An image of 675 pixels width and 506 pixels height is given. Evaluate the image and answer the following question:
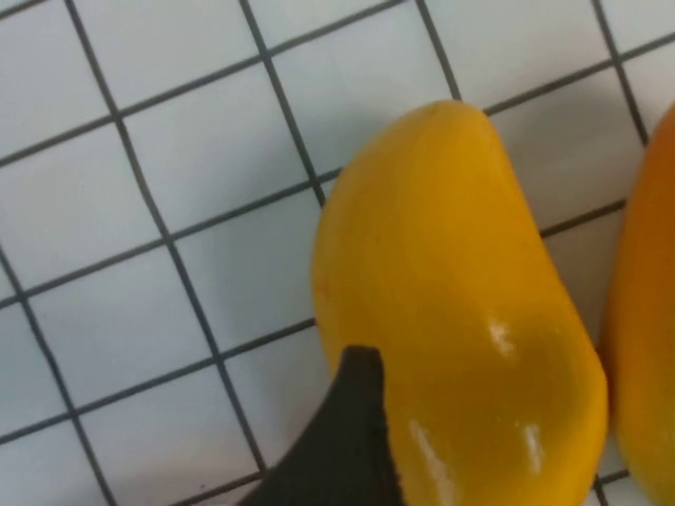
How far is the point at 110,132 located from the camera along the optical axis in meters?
0.19

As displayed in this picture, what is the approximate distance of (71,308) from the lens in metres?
0.20

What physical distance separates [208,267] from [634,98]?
13.4cm

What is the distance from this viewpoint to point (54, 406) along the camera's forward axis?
0.20 m

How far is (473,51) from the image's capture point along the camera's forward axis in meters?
0.18

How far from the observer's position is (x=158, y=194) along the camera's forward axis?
0.632 ft

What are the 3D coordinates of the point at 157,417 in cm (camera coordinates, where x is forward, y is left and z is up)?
(19.9, 5.4, -4.9)

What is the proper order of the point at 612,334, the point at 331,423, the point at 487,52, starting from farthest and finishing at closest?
1. the point at 487,52
2. the point at 612,334
3. the point at 331,423

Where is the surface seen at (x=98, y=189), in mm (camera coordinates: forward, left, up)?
(193, 71, 22)

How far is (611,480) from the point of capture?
0.20m

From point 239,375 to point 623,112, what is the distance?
137 mm

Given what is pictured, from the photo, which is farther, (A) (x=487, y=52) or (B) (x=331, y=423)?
(A) (x=487, y=52)

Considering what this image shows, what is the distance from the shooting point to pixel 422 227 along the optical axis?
13.8 centimetres

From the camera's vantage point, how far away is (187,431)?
0.652 ft

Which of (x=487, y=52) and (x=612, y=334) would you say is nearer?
(x=612, y=334)

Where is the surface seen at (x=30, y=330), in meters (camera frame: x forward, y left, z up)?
(0.198, 0.093, -0.021)

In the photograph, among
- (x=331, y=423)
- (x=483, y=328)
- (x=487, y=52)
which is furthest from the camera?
(x=487, y=52)

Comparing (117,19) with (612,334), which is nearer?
(612,334)

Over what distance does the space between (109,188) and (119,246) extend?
0.02 m

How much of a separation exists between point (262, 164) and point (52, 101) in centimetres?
6.5

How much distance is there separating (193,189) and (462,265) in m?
0.09

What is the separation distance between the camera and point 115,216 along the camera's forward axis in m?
0.19
